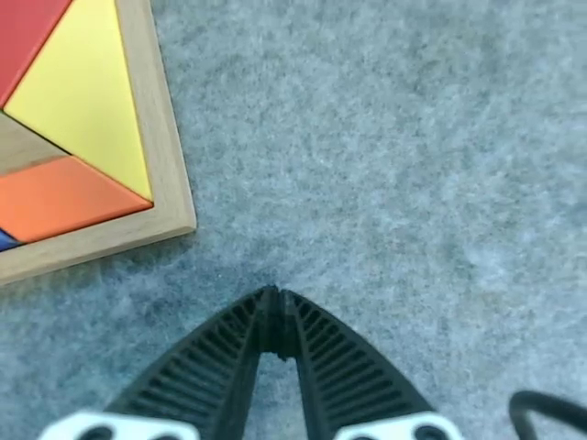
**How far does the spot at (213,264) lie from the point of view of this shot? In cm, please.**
I'd say 14.2 centimetres.

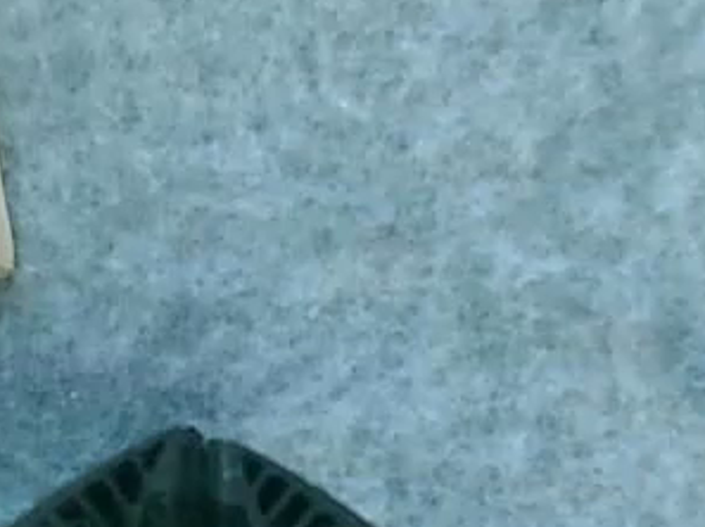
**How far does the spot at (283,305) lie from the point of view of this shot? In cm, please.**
I'd say 13.9 centimetres.

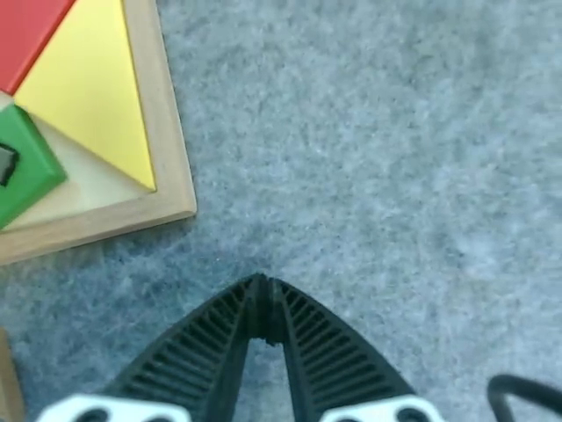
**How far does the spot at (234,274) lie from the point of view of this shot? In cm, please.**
I'd say 13.9 centimetres.

